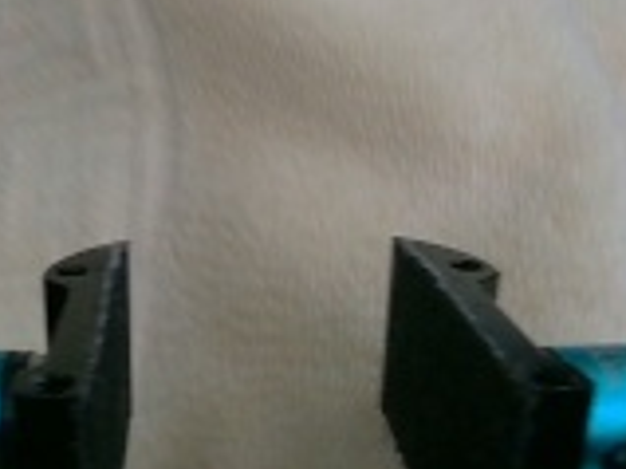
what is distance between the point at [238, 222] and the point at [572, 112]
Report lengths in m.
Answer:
0.066 meters
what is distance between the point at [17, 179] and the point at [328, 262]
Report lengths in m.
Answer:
0.065 meters
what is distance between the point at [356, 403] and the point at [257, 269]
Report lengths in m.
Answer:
0.029 meters
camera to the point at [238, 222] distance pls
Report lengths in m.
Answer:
0.153 meters
